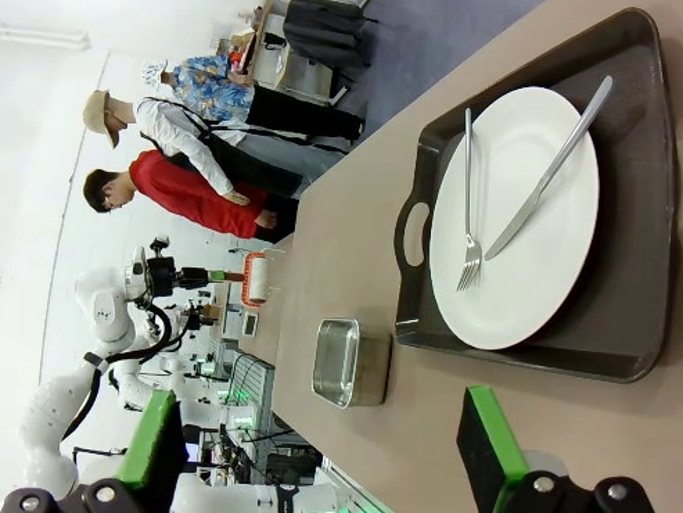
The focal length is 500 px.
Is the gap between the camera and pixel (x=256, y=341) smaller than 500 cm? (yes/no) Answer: yes
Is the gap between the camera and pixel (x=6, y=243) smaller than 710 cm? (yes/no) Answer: yes
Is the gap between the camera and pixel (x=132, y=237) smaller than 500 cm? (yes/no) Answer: yes
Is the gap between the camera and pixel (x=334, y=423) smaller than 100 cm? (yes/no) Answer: yes
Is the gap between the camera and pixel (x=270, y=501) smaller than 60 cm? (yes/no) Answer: no
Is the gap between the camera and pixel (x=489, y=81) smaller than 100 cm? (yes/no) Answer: yes
